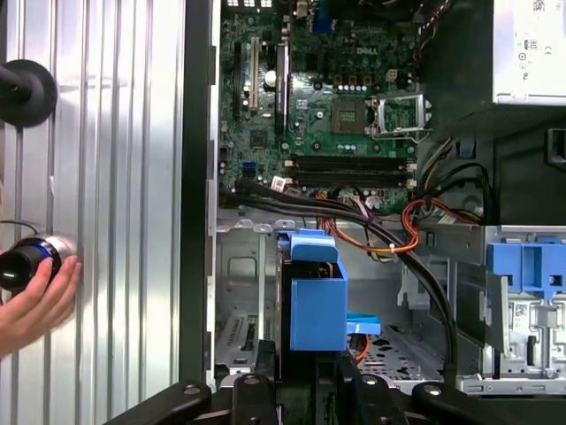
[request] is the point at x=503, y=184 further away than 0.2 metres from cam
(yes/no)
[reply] yes
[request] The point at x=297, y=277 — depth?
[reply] approx. 0.129 metres
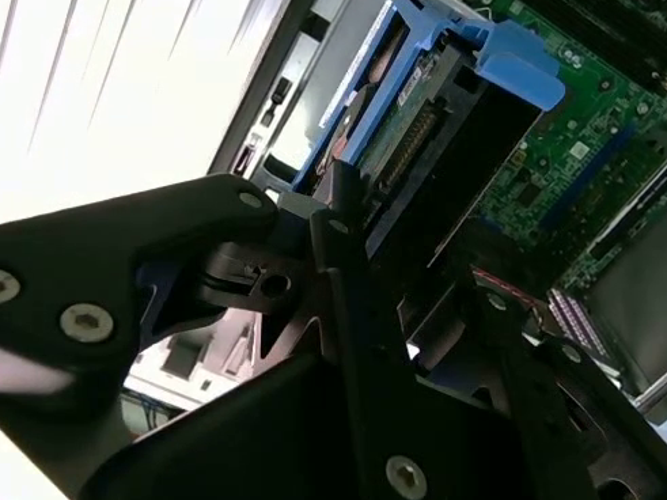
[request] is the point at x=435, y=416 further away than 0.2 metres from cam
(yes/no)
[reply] no
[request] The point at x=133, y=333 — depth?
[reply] approx. 0.071 metres
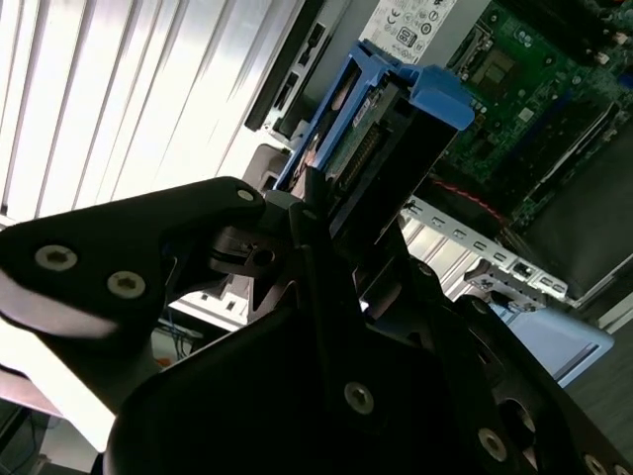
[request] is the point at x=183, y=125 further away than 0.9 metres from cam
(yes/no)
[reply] no
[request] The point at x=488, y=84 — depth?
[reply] approx. 0.403 metres
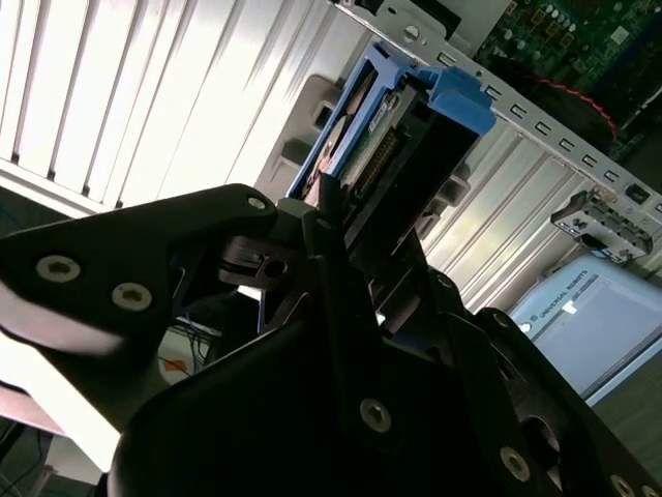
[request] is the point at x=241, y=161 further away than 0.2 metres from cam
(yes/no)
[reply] yes
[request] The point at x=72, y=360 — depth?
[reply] approx. 0.066 metres
